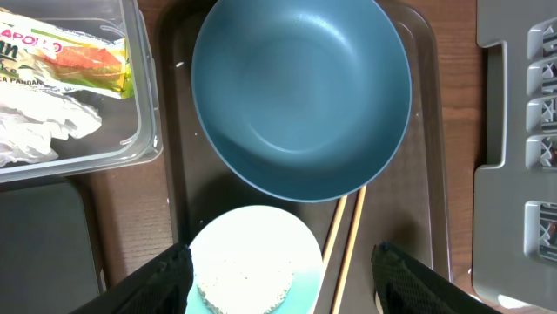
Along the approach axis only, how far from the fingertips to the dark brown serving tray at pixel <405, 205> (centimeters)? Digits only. 20.0
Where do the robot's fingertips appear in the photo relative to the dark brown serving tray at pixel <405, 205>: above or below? below
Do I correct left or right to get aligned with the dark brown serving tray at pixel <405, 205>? right
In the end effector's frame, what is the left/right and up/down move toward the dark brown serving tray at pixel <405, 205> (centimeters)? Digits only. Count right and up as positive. 14.5, -12.2
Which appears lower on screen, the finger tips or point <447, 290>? point <447, 290>
